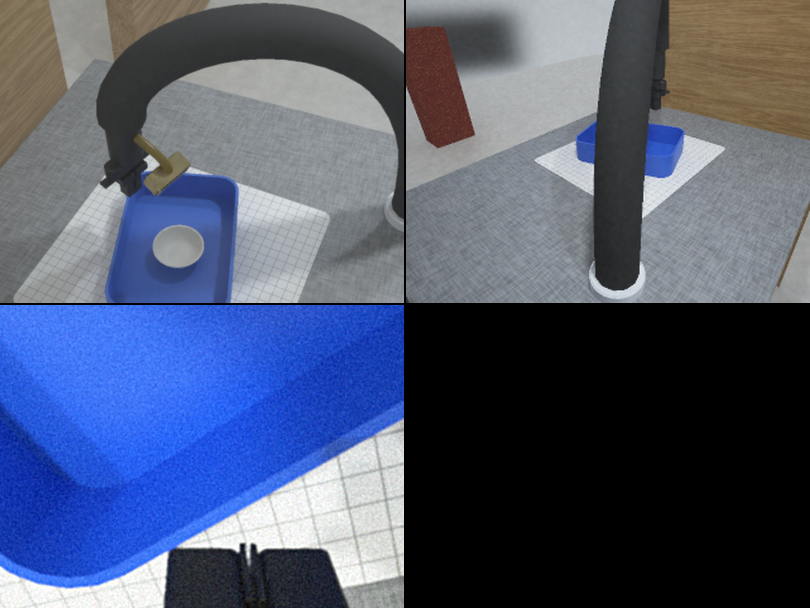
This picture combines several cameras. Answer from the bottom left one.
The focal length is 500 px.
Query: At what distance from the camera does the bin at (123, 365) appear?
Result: 20.1 cm
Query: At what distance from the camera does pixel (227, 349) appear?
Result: 19.7 cm
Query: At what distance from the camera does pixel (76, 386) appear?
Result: 20.6 cm
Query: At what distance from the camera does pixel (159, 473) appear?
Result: 21.6 cm
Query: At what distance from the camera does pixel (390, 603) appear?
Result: 26.6 cm
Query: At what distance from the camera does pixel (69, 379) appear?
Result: 20.4 cm
